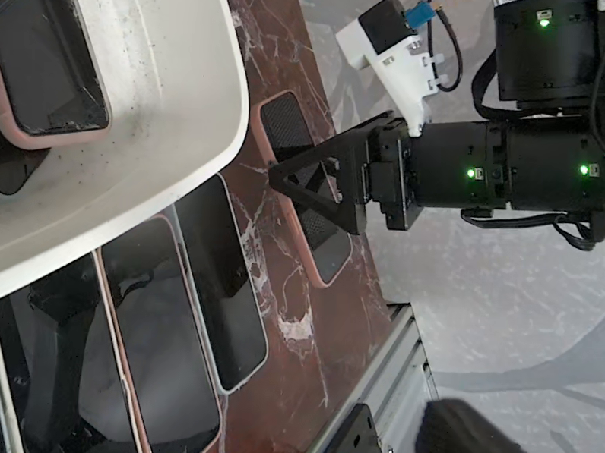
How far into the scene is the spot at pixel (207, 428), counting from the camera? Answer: around 14.4 in
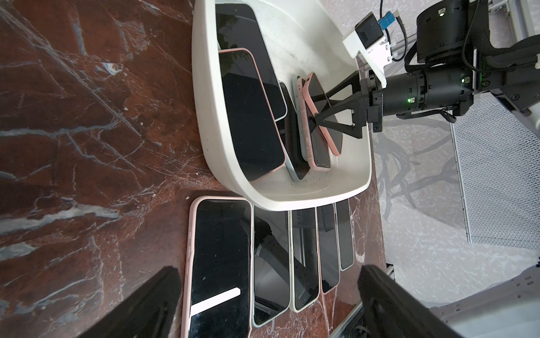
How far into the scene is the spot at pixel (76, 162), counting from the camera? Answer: around 5.5 in
